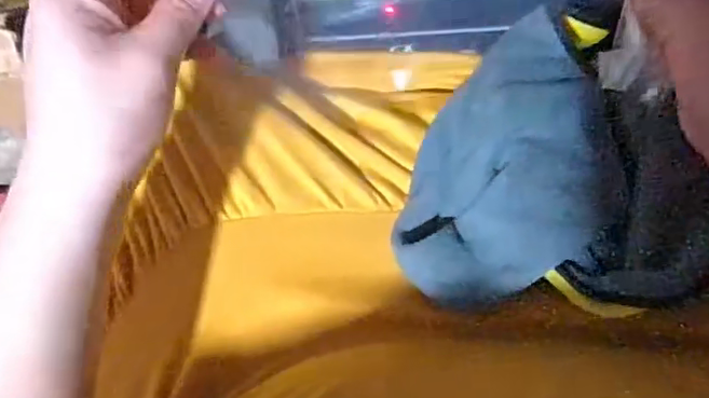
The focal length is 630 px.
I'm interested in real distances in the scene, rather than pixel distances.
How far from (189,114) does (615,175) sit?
10.45 inches

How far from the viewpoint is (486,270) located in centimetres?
35.3

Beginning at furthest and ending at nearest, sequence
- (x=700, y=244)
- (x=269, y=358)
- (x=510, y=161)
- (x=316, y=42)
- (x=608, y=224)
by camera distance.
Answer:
(x=316, y=42), (x=269, y=358), (x=510, y=161), (x=608, y=224), (x=700, y=244)

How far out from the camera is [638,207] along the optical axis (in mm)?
318

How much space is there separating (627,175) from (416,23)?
0.19 meters

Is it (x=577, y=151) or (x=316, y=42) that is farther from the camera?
(x=316, y=42)

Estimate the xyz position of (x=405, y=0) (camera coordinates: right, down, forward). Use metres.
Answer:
(0.036, -0.139, 0.436)

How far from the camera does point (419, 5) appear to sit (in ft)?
1.43

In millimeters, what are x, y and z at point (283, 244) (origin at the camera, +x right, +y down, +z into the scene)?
(-44, 29, 413)

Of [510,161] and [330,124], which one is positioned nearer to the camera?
[510,161]

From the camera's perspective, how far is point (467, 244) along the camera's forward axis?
1.181 ft

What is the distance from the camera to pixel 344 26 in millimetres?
446

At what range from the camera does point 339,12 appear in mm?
444

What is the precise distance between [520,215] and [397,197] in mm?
86

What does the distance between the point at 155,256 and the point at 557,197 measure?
0.850 ft

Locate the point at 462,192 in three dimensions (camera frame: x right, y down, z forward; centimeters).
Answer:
(6.4, -0.4, 36.6)

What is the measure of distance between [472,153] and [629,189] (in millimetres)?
94

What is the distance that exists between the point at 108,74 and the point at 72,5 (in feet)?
0.10

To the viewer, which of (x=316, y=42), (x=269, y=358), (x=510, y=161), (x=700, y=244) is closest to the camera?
(x=700, y=244)

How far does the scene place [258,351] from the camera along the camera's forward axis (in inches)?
16.00

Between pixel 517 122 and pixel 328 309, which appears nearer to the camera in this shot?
pixel 517 122

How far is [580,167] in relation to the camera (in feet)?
1.12

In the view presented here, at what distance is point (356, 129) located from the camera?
1.422 ft
